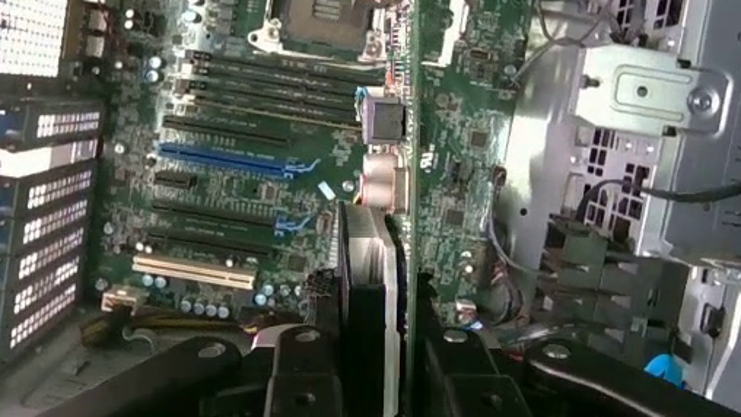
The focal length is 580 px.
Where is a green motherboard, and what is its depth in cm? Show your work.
Location: (242, 56)
Edges: (103, 69), (508, 131)
Apparent size = √((508 − 103)² + (131 − 69)²) = 410 px
Physical size ≈ 29.0 cm
Distance = focal length × physical size / apparent size = 580 × 29.0 / 410 = 41.0 cm
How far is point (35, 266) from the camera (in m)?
0.337
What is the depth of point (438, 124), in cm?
40.9
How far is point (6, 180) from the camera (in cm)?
30.2
